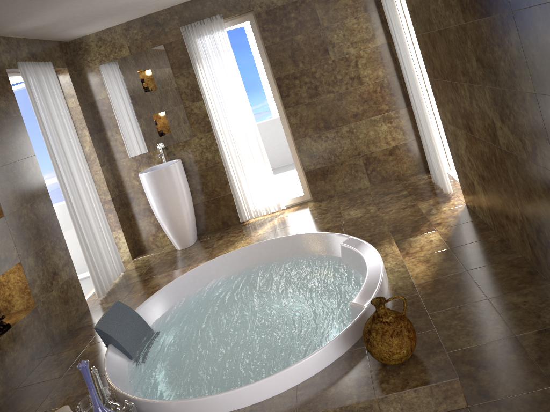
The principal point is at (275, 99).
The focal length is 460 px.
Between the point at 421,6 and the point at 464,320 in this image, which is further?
the point at 421,6

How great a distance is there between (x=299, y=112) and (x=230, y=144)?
840 mm

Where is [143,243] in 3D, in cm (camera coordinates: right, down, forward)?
(-149, 164, 525)

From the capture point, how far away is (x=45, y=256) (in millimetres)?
3725

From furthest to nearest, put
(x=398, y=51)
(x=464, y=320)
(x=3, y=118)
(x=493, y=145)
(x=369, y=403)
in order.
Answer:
(x=398, y=51), (x=3, y=118), (x=493, y=145), (x=464, y=320), (x=369, y=403)

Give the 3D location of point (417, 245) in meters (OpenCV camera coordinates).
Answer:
(1.01, 1.05, 3.31)

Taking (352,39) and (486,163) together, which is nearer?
(486,163)

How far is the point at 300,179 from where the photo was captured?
16.9 feet

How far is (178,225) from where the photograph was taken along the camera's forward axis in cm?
480

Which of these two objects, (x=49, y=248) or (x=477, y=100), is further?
(x=49, y=248)

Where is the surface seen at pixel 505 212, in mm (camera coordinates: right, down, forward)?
(1399, 690, 2822)

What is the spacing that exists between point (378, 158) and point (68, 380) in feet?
11.0

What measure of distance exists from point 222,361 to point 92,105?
3.46m

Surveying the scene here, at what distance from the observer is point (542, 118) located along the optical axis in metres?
1.95

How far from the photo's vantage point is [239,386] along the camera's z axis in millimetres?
2257

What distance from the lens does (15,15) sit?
11.7ft

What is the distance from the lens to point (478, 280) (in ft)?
8.68

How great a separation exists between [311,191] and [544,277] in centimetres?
277

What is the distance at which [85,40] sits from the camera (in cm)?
511

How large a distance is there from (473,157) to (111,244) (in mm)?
3516

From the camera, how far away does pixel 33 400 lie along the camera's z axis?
2867mm

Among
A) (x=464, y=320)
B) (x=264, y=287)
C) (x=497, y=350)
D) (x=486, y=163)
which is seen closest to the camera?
(x=497, y=350)

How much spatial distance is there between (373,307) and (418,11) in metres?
2.04
